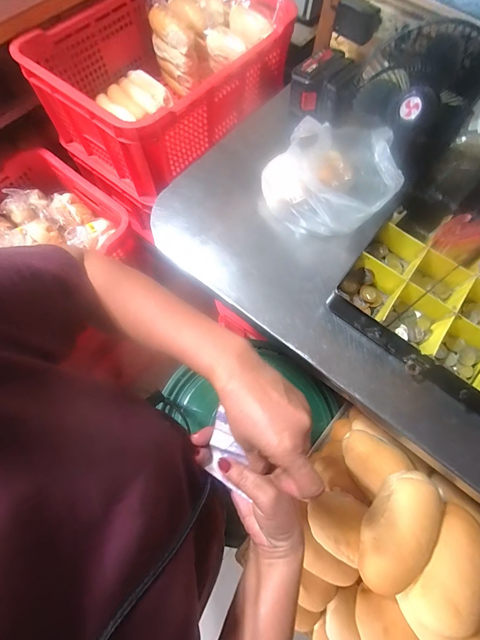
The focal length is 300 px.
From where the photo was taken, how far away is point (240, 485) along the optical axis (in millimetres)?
276

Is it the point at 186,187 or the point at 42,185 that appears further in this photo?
the point at 42,185

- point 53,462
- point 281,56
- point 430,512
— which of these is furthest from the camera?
point 281,56

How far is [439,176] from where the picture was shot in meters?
0.456

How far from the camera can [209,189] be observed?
0.541 metres

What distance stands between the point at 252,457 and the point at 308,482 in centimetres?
5.8

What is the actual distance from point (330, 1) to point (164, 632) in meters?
0.903

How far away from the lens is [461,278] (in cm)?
44.6

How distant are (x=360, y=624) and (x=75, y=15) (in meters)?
1.195

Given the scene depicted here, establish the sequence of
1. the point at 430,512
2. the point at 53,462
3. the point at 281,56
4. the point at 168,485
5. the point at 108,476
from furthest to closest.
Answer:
the point at 281,56 > the point at 430,512 > the point at 168,485 > the point at 108,476 > the point at 53,462

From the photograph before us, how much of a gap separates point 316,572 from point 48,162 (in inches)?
38.94

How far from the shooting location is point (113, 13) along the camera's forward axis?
2.093ft

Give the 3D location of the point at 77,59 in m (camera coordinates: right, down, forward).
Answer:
(-0.353, -0.567, 0.649)

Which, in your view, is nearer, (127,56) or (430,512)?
(430,512)

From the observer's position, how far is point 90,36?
24.57 inches

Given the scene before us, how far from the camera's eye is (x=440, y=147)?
0.433m

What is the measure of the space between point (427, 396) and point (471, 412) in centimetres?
6.0

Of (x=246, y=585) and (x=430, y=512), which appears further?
(x=430, y=512)

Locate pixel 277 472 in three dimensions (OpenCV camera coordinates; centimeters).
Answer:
(3.7, 14.9, 29.1)

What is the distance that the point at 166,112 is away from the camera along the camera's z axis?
531mm

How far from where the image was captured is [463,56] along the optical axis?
47.0cm

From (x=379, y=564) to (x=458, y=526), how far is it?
122 millimetres

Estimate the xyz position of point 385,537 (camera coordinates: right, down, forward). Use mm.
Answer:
(194, 289, 397)
